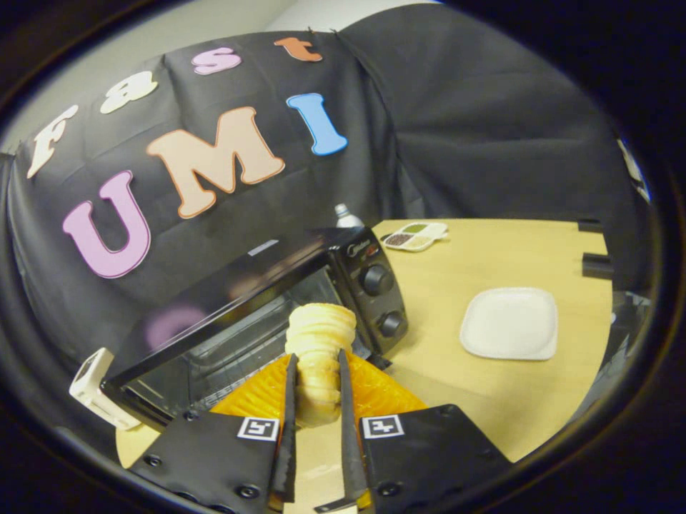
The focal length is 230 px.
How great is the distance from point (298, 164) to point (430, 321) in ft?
2.057

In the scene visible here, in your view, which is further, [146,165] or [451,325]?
[146,165]

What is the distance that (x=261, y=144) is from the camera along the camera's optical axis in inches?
23.24

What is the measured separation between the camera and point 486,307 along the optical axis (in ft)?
0.941

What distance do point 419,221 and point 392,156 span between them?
416mm

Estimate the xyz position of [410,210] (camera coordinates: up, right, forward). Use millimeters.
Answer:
(242, 307, 1007)

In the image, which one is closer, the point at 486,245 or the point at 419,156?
the point at 486,245

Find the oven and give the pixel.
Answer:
(286, 300)

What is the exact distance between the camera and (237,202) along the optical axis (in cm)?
58.4

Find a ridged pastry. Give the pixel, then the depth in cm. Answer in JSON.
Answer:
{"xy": [320, 335], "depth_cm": 13.7}

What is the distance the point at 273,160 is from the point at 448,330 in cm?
66.1

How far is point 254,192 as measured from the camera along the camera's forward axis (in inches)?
23.97

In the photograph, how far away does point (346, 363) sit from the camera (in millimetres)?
117

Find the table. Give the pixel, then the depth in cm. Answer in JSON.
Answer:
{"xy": [486, 400], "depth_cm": 16.5}

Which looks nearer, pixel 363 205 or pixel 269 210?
pixel 269 210

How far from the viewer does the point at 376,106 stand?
31.62 inches

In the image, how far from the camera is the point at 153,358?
130 millimetres

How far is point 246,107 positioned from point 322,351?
0.774 m

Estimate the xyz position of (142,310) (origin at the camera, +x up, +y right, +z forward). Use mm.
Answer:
(-165, -549, 454)

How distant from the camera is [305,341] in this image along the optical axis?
0.438 feet
